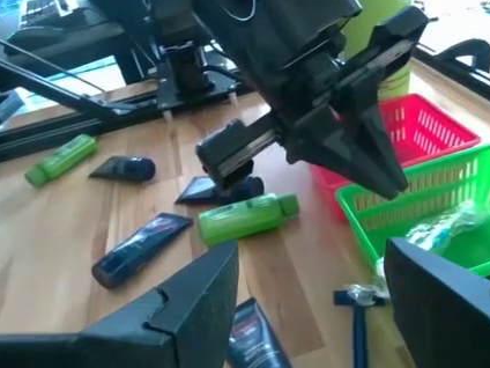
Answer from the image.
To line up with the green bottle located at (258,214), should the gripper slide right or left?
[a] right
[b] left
b

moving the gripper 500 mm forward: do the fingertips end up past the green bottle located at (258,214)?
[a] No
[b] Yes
b

